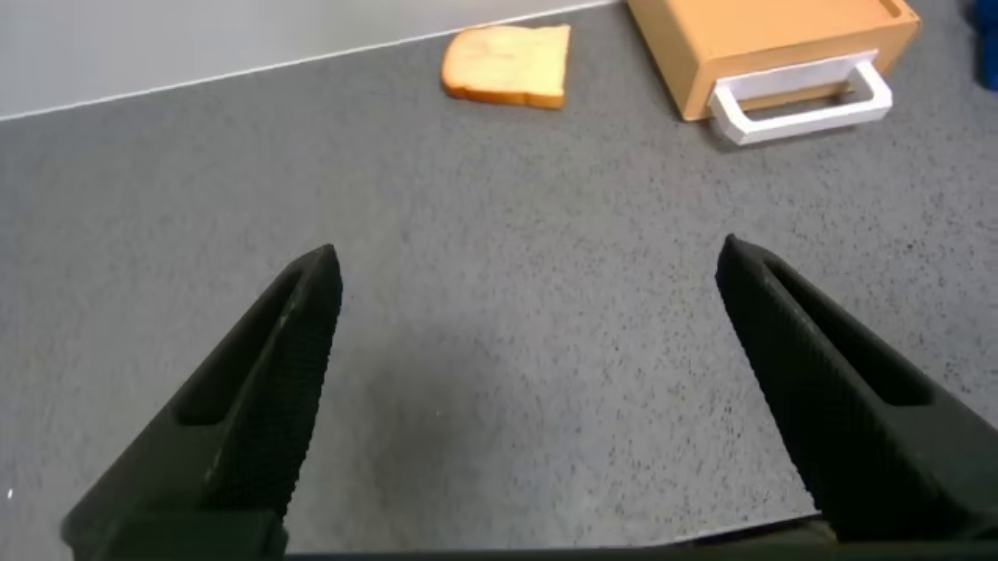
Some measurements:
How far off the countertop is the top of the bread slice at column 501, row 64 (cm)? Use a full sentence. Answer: Measured up from the countertop, the highest point of the bread slice at column 501, row 64 is at 2.1 cm.
